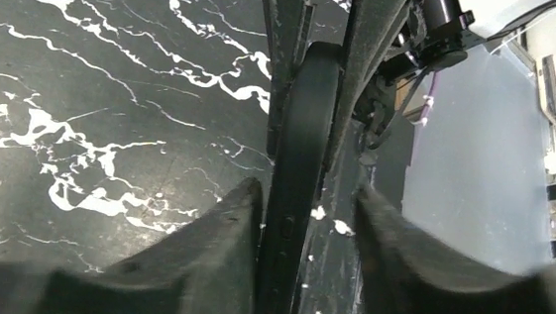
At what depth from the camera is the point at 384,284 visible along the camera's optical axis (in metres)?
0.081

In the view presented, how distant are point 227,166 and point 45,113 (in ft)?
0.474

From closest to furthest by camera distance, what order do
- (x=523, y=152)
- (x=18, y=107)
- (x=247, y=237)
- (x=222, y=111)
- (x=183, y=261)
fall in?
(x=183, y=261)
(x=247, y=237)
(x=18, y=107)
(x=222, y=111)
(x=523, y=152)

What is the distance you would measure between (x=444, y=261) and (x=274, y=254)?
0.052 m

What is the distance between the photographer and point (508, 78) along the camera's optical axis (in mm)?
779

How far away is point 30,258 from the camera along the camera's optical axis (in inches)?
11.24

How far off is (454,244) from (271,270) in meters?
0.489

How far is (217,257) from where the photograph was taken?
3.33 inches

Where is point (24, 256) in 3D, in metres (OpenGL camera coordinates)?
(-0.159, -0.062, -0.284)

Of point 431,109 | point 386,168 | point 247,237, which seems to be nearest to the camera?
point 247,237

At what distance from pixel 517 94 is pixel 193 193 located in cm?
69.7

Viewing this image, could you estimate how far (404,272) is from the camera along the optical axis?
0.225 feet

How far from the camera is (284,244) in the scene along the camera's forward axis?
11.6 cm

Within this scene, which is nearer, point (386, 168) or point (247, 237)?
point (247, 237)

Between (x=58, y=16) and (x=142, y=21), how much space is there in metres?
0.064

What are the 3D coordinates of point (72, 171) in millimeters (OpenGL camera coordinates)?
(-143, -10, -312)

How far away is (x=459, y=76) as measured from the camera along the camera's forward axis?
0.667m

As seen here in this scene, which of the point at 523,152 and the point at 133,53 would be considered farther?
the point at 523,152

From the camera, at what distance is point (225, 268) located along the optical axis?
9.0 centimetres

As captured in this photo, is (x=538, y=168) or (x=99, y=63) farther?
(x=538, y=168)

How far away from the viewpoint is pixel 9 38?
31.0 centimetres

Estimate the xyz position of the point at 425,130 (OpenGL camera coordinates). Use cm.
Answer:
(20.3, 3.7, -57.2)

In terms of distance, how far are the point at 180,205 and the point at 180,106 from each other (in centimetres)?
8.5
